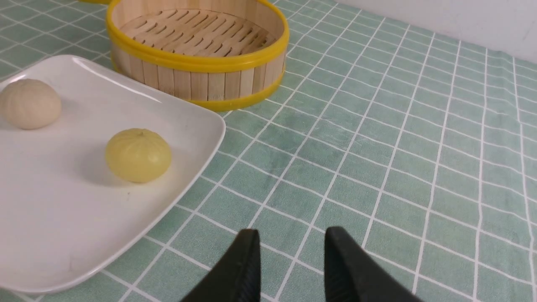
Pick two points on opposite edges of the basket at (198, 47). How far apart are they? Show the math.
True size ≈ 20.5 cm
Edge pixels: (110, 55), (285, 55)
Size in the image = 285 − 110 = 175 px
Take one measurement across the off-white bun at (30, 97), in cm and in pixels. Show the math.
True size ≈ 4.9 cm
Edge pixels: (30, 79), (30, 129)
Size in the image = 129 − 79 = 50 px
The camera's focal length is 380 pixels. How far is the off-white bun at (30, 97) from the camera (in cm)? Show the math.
Distance = focal length × true size / size in the image = 380 × 4.9 / 50 = 37.2 cm
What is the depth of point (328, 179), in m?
0.39
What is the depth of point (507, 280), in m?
0.33
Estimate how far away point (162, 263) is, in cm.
29.7
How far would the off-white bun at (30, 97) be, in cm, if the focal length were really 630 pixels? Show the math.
Distance = focal length × true size / size in the image = 630 × 4.9 / 50 = 61.7 cm
